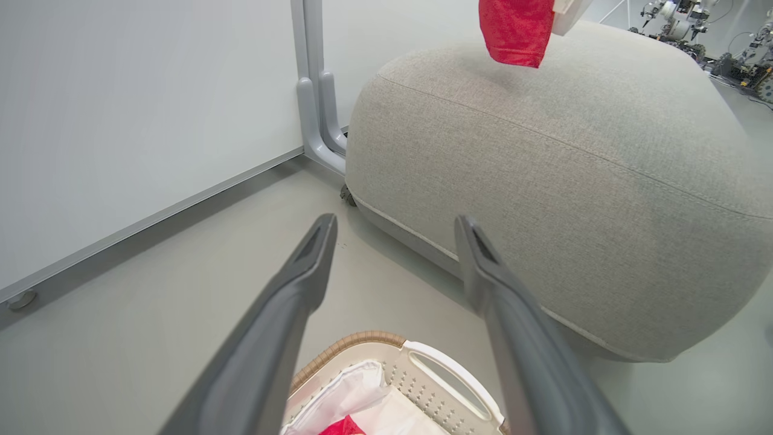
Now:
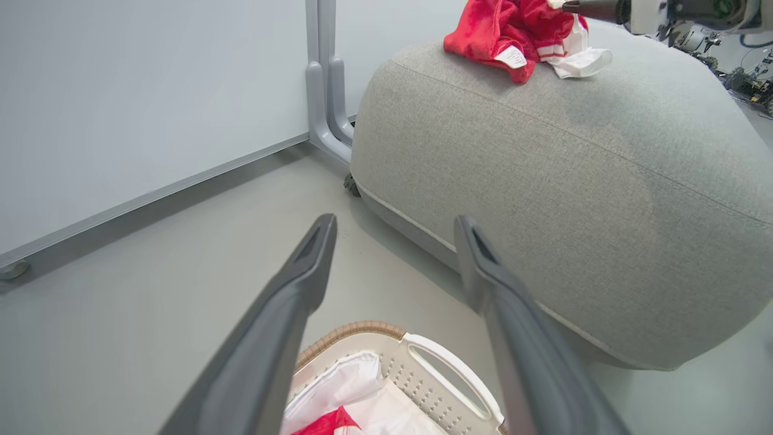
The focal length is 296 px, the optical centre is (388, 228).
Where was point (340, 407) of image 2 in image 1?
[347, 416]
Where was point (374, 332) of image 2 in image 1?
[375, 342]
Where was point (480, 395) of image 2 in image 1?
[480, 397]
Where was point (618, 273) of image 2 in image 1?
[608, 271]
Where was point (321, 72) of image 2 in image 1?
[312, 86]
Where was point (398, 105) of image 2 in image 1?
[387, 118]
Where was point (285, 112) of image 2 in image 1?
[278, 128]
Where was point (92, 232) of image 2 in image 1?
[96, 257]
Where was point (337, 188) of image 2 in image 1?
[334, 199]
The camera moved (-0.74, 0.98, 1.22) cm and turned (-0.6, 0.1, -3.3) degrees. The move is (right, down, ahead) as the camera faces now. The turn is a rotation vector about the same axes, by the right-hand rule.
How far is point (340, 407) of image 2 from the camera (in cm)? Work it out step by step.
Same point in image 1: (347, 416)
Lens distortion: small
Without the rotation = (347, 416) rotated by (0.6, -0.1, 3.3) degrees = (336, 409)
Shift in x = 336 - 340 = -4 px, too small to triangulate
Depth ≈ 34.3 cm
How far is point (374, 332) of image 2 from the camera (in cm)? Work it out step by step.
Same point in image 1: (375, 342)
Lens distortion: small
Without the rotation = (375, 342) rotated by (0.6, -0.1, 3.3) degrees = (368, 338)
Shift in x = 368 - 374 = -6 px, too small to triangulate
Depth ≈ 33.3 cm
